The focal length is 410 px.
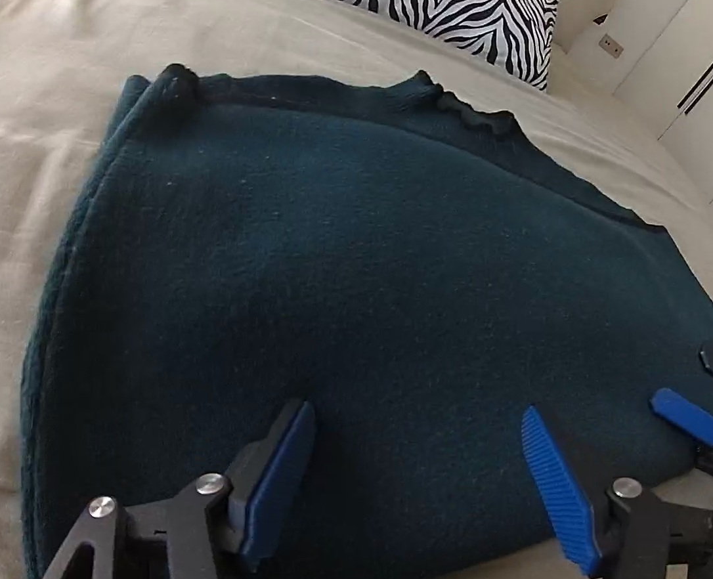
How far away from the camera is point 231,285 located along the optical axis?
128mm

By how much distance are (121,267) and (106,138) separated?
85 mm

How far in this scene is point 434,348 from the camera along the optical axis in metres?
0.146

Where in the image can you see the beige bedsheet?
[9, 162]

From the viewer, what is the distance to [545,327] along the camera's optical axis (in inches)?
6.84

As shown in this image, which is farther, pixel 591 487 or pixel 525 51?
pixel 525 51

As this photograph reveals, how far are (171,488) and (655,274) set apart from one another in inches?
13.67

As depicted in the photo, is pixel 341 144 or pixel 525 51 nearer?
pixel 341 144

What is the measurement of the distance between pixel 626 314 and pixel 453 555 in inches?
7.35

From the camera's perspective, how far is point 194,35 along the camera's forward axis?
257mm

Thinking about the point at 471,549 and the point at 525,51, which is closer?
the point at 471,549

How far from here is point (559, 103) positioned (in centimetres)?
59.7

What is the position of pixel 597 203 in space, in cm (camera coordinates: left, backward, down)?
(-22.1, -32.0, -8.3)

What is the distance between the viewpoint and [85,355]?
96mm

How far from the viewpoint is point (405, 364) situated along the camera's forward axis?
139 mm

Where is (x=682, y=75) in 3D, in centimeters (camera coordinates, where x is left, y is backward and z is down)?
(-164.8, -136.3, -117.1)

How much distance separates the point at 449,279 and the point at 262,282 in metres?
0.079

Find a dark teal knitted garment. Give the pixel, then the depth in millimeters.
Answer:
[298,267], 141 millimeters

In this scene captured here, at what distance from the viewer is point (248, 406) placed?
11.2cm
